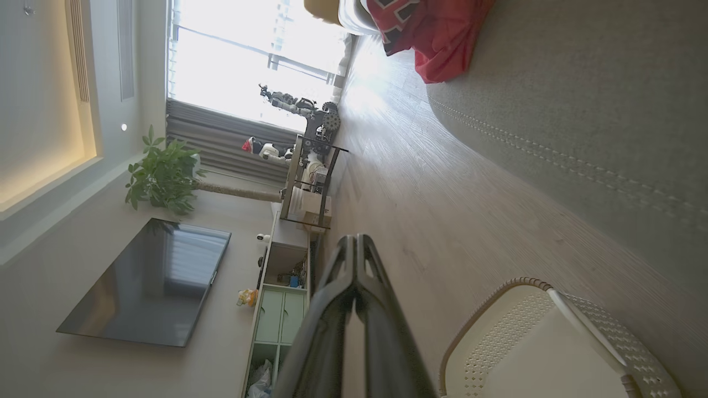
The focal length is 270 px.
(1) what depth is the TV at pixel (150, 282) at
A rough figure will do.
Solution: 2.2 m
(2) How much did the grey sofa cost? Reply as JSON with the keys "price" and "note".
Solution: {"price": null, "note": "The photo can't show what the sofa cost."}
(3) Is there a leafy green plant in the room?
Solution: Yes, there is a leafy green plant near the TV.
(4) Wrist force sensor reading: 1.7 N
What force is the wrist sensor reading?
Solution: 1.7 N
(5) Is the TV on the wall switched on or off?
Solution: It looks off.
